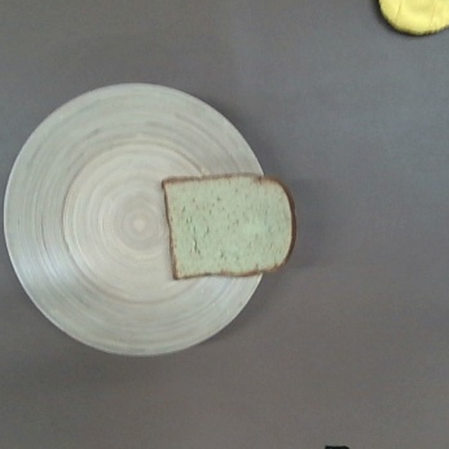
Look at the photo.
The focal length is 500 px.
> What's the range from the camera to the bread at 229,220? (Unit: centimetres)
about 54.1 cm
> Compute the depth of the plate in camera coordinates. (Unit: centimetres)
about 58.8 cm
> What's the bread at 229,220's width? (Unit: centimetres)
about 13.9 cm
